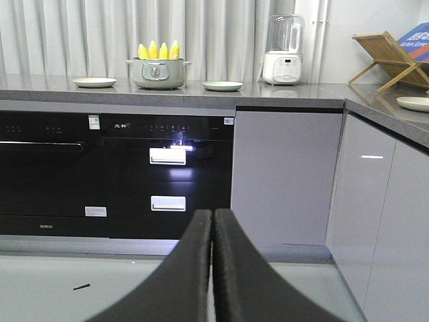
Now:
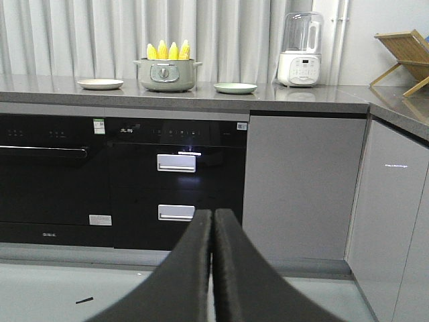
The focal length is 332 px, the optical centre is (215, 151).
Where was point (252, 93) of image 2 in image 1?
[238, 90]
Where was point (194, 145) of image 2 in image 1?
[184, 140]
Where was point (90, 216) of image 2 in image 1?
[86, 208]
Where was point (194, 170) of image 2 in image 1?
[184, 163]
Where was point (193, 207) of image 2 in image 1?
[184, 198]
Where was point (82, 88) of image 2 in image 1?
[77, 86]
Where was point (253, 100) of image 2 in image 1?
[239, 97]
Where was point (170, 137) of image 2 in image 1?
[162, 132]
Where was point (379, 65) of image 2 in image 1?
[357, 64]
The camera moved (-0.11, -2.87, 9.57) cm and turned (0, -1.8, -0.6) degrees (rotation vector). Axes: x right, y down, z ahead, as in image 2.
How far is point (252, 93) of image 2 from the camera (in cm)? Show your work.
Same point in image 1: (238, 90)
Lens distortion: small
Without the rotation = (238, 90) rotated by (0, 1.8, 0.6) degrees = (249, 90)
Disparity in x = 249 - 252 = -3 px, too small to triangulate
Estimated depth: about 145.4 cm
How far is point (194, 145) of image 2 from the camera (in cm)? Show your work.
Same point in image 1: (184, 140)
Lens distortion: small
Without the rotation = (184, 140) rotated by (0, 1.8, 0.6) degrees = (195, 140)
Disparity in y = 140 - 145 = -5 px, too small to triangulate
Estimated depth: about 137.1 cm
